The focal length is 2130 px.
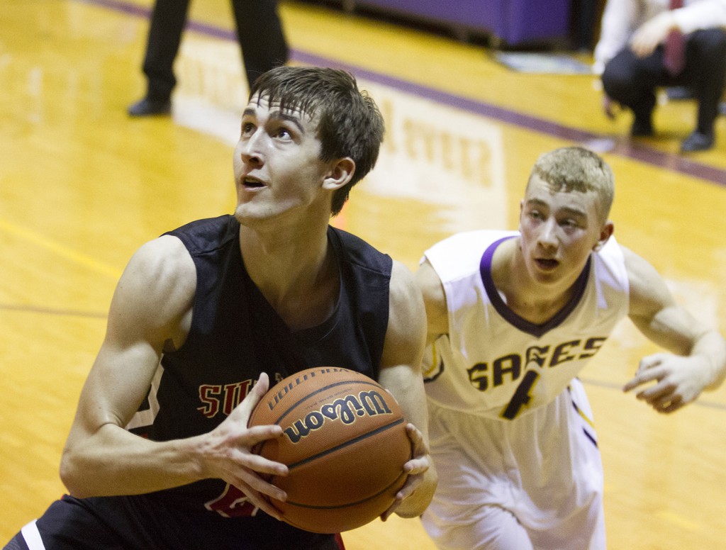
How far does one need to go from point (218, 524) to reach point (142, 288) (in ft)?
2.48

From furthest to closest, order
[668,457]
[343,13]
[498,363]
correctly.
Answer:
[343,13], [668,457], [498,363]

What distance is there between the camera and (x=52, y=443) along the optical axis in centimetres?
793

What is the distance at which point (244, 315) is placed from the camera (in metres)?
5.00

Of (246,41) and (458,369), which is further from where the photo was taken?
(246,41)

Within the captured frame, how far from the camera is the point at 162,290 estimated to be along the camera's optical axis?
4.79 meters

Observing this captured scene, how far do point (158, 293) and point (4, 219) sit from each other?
7.37m

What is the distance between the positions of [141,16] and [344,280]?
692 inches

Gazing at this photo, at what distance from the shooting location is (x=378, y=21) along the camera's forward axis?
78.3 feet

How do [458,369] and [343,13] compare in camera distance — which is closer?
[458,369]

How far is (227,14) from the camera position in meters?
23.8

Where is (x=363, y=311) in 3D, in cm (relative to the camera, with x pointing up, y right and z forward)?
(-9, 0, 512)

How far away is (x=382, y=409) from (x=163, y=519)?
754 millimetres

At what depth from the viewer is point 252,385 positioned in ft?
16.6

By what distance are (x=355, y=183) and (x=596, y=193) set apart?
982 mm

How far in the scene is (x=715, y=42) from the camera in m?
15.9

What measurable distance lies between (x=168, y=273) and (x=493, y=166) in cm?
1032

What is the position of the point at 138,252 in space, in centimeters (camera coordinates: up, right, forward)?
(5, -51, 482)

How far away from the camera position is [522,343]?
6312 millimetres

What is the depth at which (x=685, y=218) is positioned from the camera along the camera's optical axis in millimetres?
13492

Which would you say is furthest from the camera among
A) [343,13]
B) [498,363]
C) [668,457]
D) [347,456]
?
[343,13]

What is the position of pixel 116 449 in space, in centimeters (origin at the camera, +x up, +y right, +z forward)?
(-37, -53, 455)

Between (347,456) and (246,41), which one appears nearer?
(347,456)
